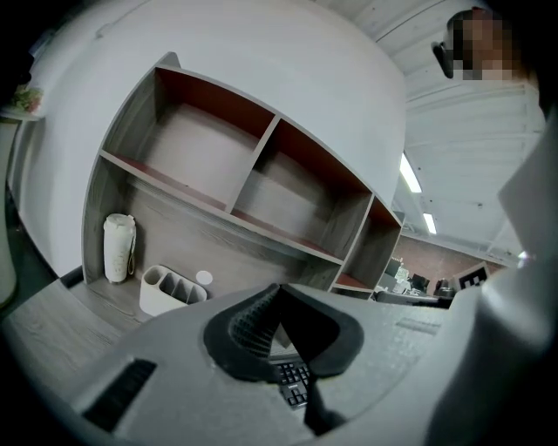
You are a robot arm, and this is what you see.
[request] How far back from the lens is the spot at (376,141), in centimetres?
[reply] about 48.3 centimetres
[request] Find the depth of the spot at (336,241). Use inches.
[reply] about 14.6 inches
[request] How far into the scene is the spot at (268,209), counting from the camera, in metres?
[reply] about 0.371 metres
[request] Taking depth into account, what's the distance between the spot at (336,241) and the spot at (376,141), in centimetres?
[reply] about 53.8 centimetres
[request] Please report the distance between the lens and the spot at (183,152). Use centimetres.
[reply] about 27.5 centimetres
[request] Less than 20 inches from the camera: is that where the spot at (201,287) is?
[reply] yes
